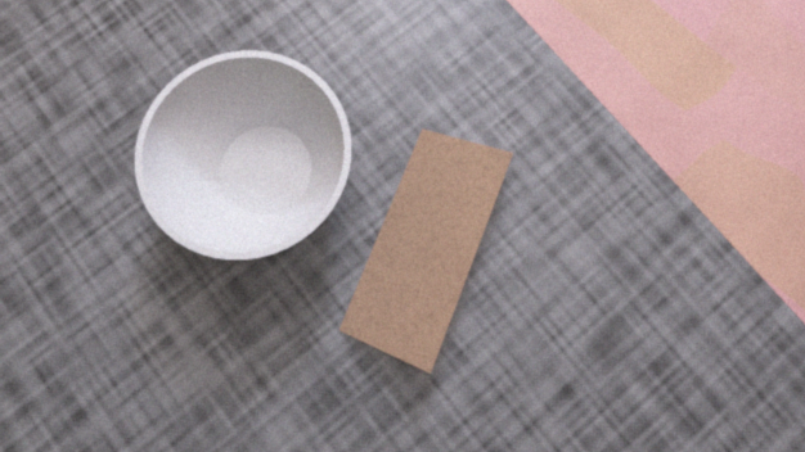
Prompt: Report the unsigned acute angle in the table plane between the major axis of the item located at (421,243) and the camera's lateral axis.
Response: 68 degrees

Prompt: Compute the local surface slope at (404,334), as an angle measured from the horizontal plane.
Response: 20 degrees

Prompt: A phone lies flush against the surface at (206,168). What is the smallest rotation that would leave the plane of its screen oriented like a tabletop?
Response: 49 degrees

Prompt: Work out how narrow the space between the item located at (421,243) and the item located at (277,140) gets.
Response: 0.040 m

